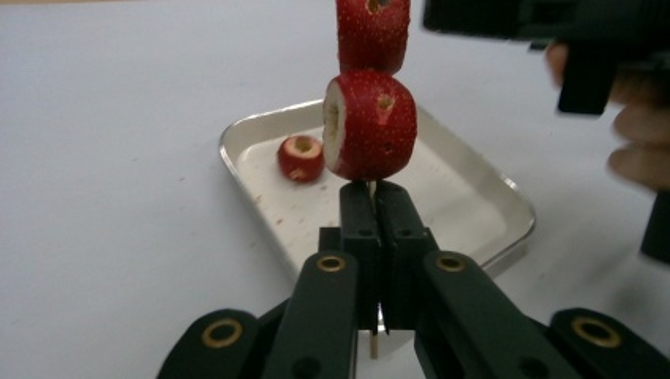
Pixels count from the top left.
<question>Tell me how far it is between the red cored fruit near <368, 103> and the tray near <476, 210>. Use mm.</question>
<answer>About 159 mm, straight-line.</answer>
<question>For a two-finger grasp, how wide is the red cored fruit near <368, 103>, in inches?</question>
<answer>About 1.0 in, judging by the image.</answer>
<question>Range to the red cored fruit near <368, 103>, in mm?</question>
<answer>It's 83 mm away.</answer>
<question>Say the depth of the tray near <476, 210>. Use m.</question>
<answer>About 0.215 m from the camera.</answer>
